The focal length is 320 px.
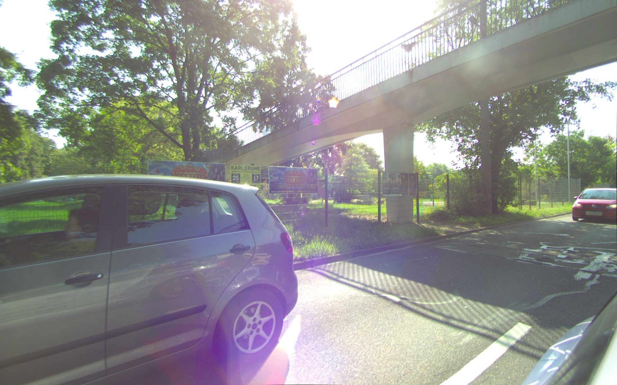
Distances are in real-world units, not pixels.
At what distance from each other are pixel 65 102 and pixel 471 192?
1969 centimetres

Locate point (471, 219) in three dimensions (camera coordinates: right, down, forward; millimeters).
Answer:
(6577, 1187, 12578)

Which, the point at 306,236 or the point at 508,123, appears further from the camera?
the point at 508,123

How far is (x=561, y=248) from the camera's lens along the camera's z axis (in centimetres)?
763

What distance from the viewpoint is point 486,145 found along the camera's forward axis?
14.7 meters

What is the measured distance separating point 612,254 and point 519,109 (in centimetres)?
1079

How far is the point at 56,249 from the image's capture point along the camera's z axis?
3051 millimetres

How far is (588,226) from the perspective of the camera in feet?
38.8

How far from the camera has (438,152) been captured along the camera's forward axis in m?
21.1

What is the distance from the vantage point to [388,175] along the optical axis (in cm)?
1133

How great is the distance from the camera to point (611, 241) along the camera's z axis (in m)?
8.61

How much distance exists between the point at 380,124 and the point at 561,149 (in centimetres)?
3773

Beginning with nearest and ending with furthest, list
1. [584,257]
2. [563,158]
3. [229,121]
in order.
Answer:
1. [584,257]
2. [229,121]
3. [563,158]

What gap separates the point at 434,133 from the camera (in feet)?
69.4

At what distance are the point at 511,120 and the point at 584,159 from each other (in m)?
31.2

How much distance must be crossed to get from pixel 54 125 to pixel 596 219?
77.3 ft

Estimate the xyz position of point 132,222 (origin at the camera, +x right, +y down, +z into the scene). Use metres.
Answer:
(-1.34, 0.25, 2.49)

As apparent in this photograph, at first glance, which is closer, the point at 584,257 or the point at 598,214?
the point at 584,257

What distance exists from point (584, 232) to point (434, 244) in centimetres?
596

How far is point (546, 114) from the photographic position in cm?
1489

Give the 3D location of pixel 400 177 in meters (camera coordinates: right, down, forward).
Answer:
(3.57, -0.41, 11.81)

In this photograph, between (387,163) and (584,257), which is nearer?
(584,257)

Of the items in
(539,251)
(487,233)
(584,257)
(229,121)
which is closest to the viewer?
(584,257)
